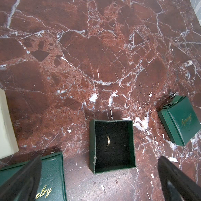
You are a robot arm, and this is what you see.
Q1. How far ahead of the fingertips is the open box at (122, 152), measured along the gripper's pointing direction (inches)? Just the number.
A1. 3.6

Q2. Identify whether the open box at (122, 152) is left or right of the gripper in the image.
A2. right

